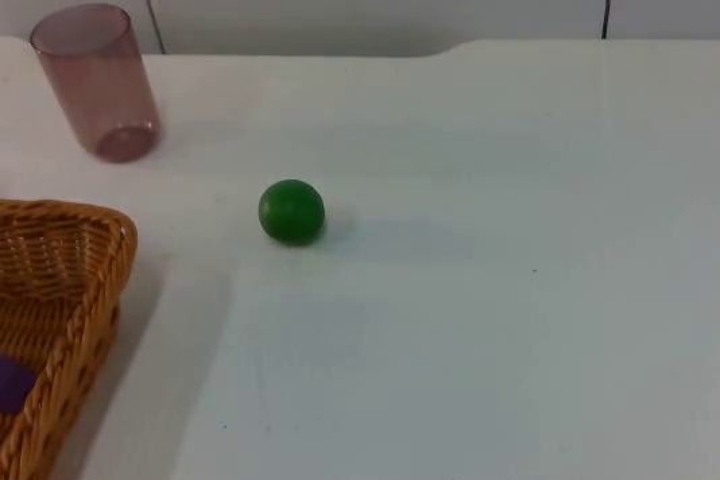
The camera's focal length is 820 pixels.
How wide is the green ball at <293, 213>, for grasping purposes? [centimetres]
4.5 centimeters
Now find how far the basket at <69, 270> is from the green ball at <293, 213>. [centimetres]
14.7 centimeters
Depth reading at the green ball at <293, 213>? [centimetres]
55.1 centimeters
